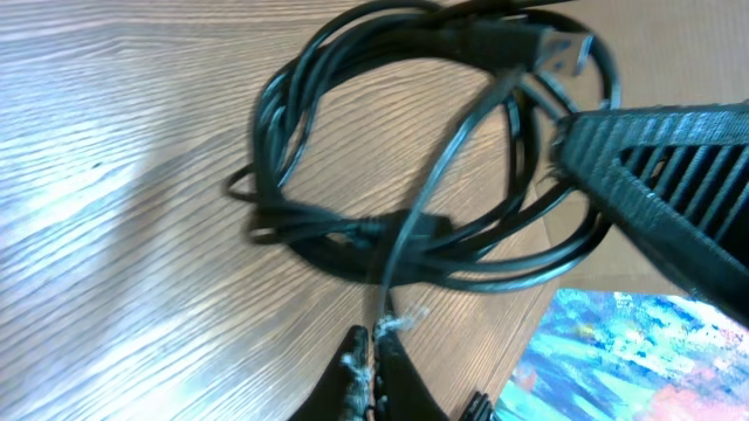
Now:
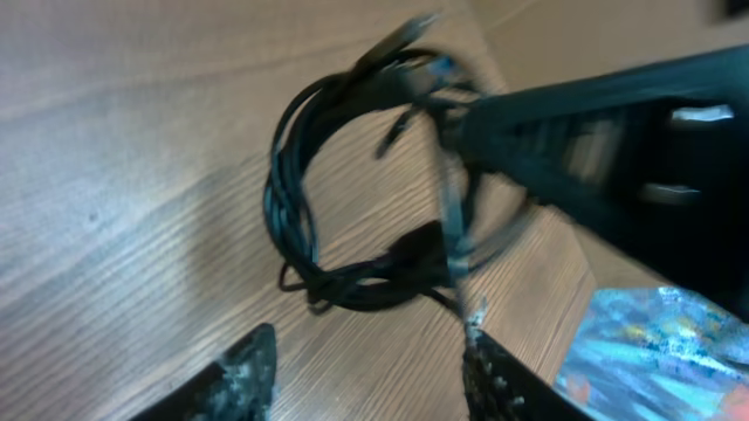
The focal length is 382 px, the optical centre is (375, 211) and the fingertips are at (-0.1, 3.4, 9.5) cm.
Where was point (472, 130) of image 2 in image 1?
[574, 145]
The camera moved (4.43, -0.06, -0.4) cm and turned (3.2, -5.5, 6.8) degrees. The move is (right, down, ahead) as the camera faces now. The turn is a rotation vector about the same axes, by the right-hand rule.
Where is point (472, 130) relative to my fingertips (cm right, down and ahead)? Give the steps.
In image 1: (574, 145)
Lens distortion: small
With the camera's turn undone = (574, 145) rotated by (-3.2, 5.5, -6.8) degrees = (612, 137)
Shift in x = 612 - 472 = 140 px
Pixels from centre = 612 - 375 = 237 px
Depth = (focal length * move right - pixels from centre * move ahead) / shift = (382 * 4.43 - 237 * (-0.4)) / 140 = (1692.26 - (-94.8)) / 140 = 1787.06 / 140 = 12.8 cm
Right of the camera = (x - centre x) * depth / focal length = (472 - 375) * 12.8 / 382 = 3.3 cm
Down from the camera = (y - centre y) * depth / focal length = (130 - 211) * 12.8 / 382 = -2.7 cm
Offset = (right, down, depth) - fingertips = (3.3, -2.7, 12.8) - (-0.1, 3.4, 9.5) = (3.4, -6.1, 3.3) cm
Between the fingers? no
